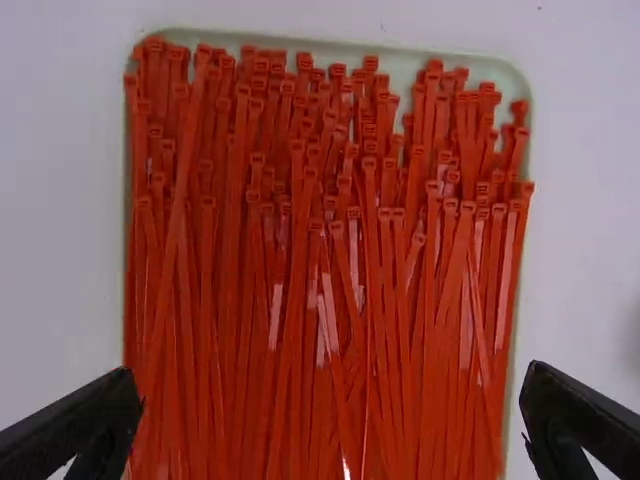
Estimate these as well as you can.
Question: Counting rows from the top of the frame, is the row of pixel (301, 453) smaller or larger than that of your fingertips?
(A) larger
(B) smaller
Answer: A

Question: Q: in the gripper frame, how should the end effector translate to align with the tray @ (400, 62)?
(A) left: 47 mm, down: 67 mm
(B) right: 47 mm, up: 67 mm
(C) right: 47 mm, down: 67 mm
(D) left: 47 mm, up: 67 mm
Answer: B

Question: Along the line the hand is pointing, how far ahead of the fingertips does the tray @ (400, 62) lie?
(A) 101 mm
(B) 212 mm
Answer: B

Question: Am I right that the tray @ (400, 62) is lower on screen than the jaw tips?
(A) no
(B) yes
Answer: A

